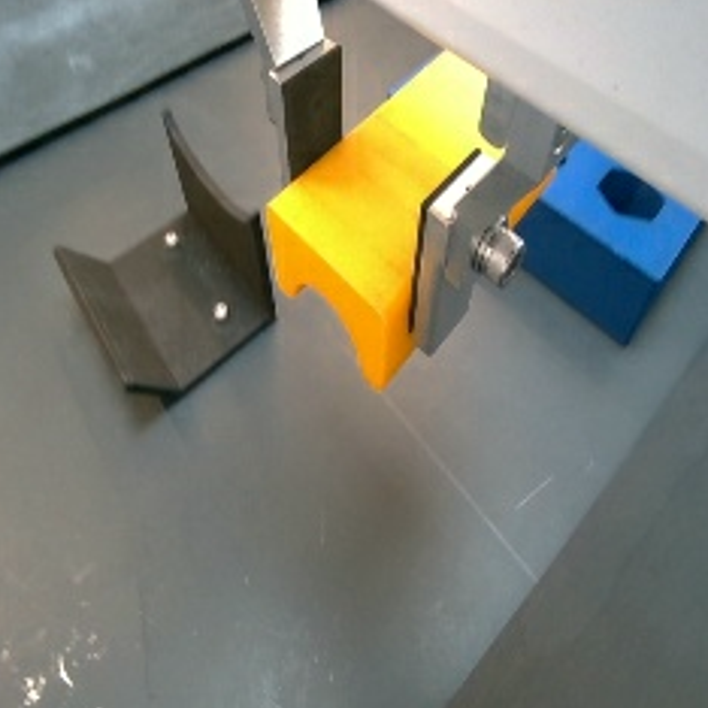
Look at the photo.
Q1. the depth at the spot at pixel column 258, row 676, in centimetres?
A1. 23.4 centimetres

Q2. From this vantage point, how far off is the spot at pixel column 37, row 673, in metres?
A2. 0.236 metres

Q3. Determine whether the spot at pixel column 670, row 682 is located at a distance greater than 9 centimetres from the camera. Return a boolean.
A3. true

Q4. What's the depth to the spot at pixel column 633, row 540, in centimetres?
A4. 23.0 centimetres

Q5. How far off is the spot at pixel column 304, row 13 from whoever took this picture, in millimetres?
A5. 132 millimetres

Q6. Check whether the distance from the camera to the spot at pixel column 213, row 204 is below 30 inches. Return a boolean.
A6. true

